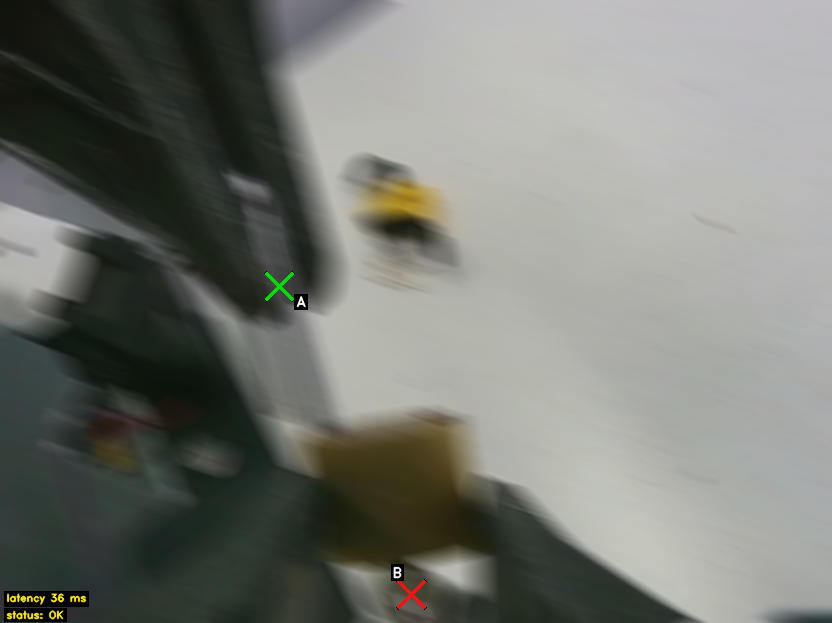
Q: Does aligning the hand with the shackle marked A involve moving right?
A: no
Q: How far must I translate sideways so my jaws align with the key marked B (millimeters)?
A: right 3 millimetres
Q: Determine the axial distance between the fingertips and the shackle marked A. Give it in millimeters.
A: roughly 21 millimetres
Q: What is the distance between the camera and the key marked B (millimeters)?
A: roughly 158 millimetres
